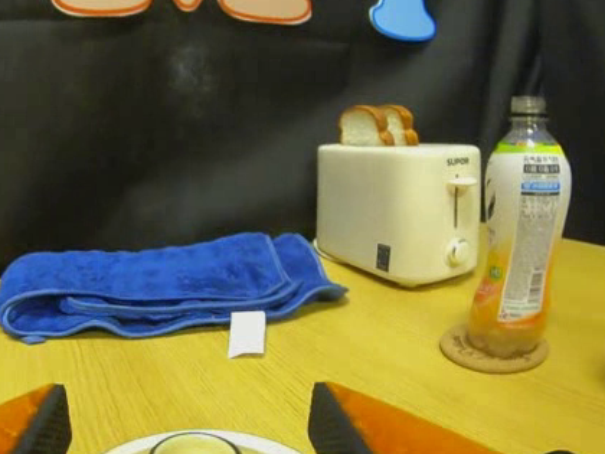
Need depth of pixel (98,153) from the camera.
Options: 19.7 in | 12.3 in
19.7 in

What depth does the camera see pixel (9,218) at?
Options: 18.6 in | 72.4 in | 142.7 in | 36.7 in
18.6 in

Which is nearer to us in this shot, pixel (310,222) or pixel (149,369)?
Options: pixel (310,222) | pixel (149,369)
pixel (149,369)

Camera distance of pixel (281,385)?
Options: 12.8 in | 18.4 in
12.8 in

